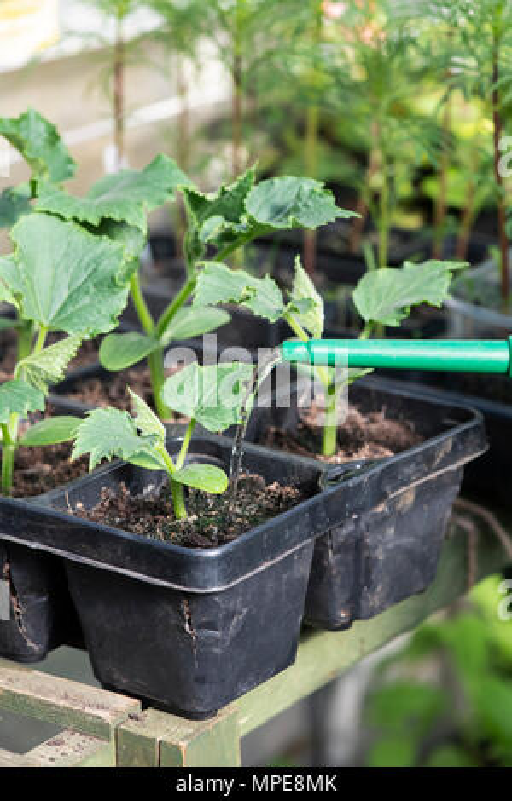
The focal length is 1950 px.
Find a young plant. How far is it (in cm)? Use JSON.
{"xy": [203, 236], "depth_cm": 71.9}
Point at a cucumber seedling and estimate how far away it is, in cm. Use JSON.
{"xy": [309, 309], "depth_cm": 69.1}
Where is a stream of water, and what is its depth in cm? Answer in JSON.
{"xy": [246, 416], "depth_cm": 65.7}
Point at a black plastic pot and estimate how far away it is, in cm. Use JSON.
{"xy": [386, 505], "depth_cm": 70.3}
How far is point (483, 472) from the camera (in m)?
0.826
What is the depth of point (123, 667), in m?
0.664
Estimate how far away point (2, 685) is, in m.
0.678
